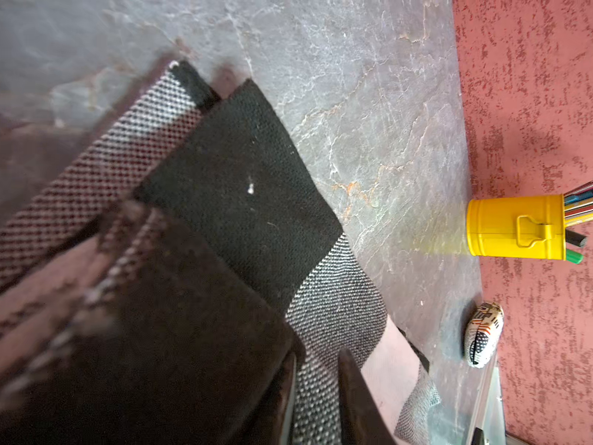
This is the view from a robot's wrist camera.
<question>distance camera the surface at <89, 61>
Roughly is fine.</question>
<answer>It's roughly 8 cm from the lens.</answer>
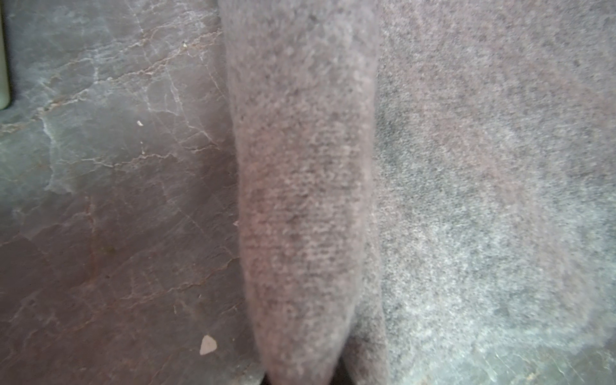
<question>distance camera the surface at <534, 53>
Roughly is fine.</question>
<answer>It's roughly 13 cm from the lens.</answer>
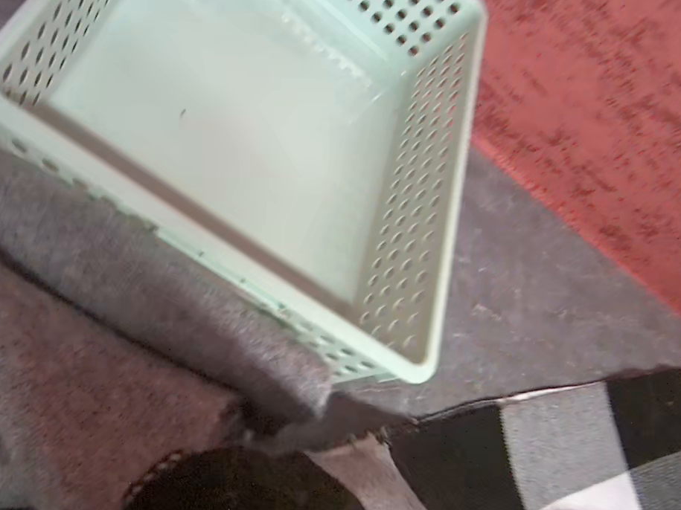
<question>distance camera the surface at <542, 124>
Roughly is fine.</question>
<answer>It's roughly 56 cm from the lens.</answer>
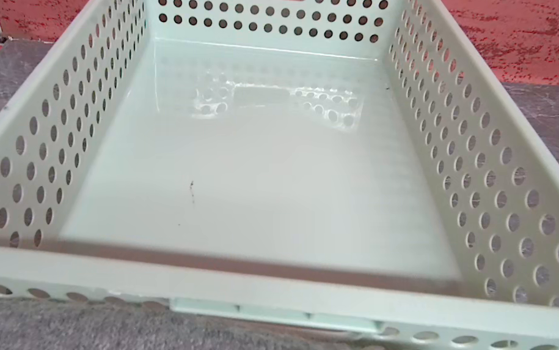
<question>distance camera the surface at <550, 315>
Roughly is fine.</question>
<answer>It's roughly 14 cm from the lens.</answer>
